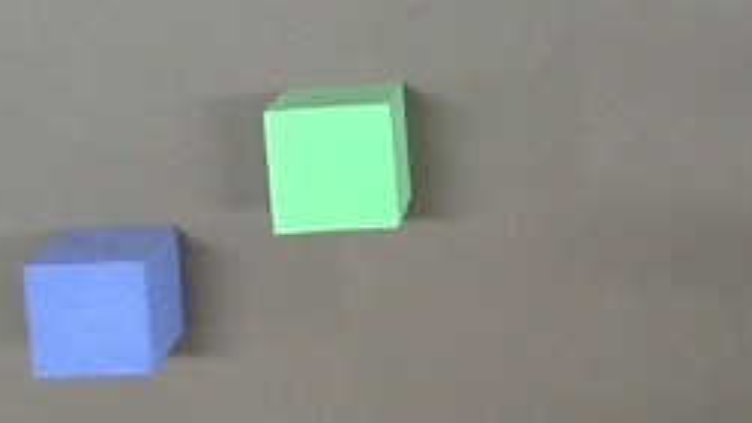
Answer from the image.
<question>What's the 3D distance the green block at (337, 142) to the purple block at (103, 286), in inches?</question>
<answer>5.5</answer>
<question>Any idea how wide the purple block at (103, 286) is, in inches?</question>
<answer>3.0</answer>
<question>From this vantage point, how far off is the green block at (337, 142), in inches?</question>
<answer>21.5</answer>
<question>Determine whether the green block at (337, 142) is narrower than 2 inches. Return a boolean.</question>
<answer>False</answer>
